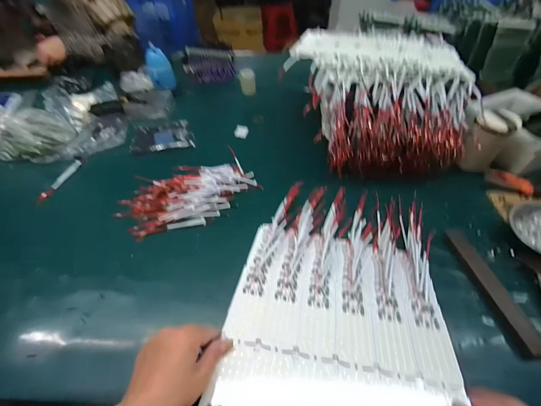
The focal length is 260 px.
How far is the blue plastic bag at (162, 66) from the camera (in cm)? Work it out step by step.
Endpoints: (148, 43), (174, 88)
Real size: about 18.0 cm
Size in pixels = sqrt((174 - 148)^2 + (88 - 43)^2) = 52 px
Distance from the camera = focal length * real size / size in pixels = 260 * 18.0 / 52 = 90.0 cm
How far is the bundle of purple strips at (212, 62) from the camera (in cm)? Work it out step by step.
Endpoints: (182, 65), (235, 65)
Real size: about 20.3 cm
Size in pixels = 235 - 182 = 53 px
Distance from the camera = focal length * real size / size in pixels = 260 * 20.3 / 53 = 99.6 cm
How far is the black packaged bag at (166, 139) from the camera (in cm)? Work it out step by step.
Endpoints: (129, 147), (195, 139)
Real size: about 19.2 cm
Size in pixels = sqrt((195 - 129)^2 + (147 - 139)^2) = 66 px
Distance from the camera = focal length * real size / size in pixels = 260 * 19.2 / 66 = 75.6 cm
